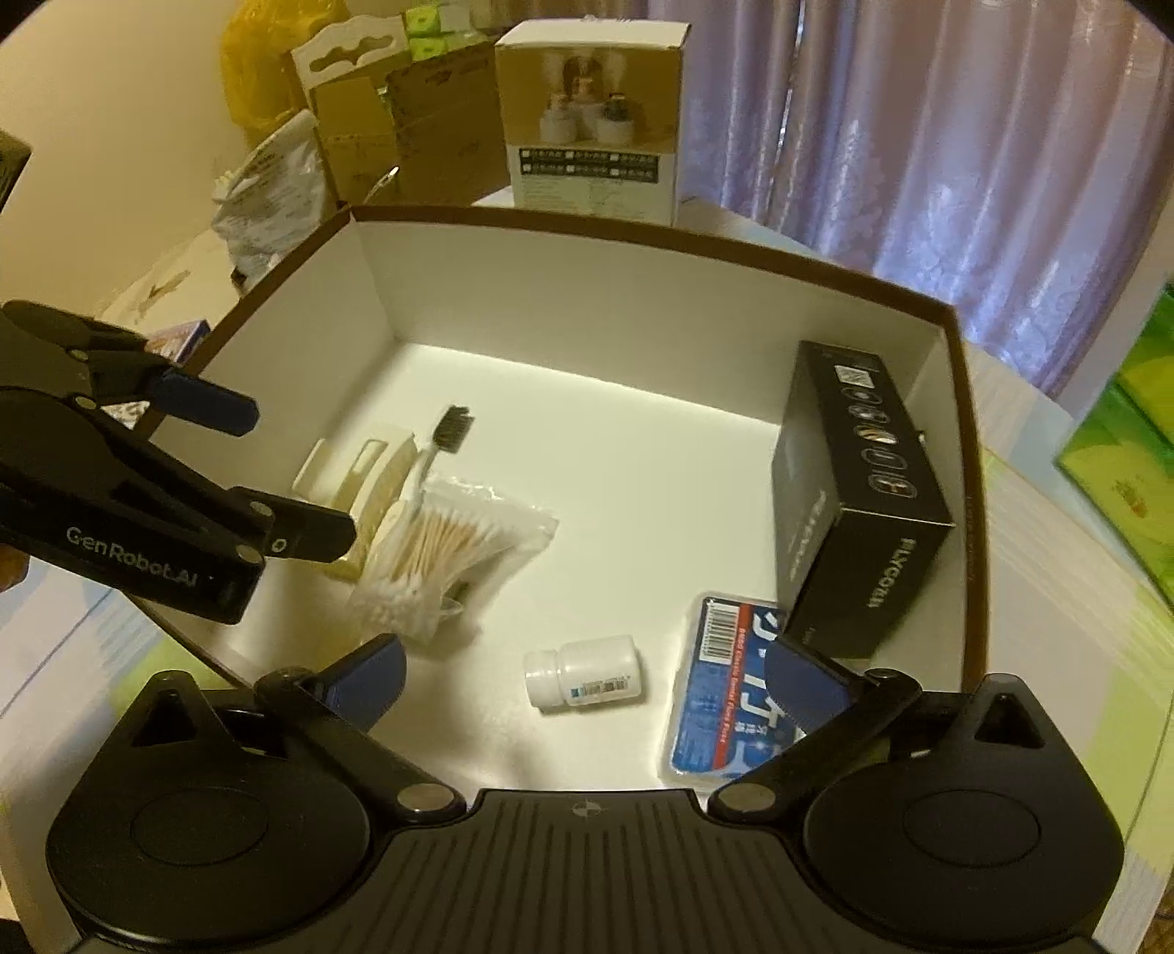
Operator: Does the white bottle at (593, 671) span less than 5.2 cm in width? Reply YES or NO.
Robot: YES
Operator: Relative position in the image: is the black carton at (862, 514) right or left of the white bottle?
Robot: Right
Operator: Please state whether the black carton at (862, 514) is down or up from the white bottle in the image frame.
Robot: Up
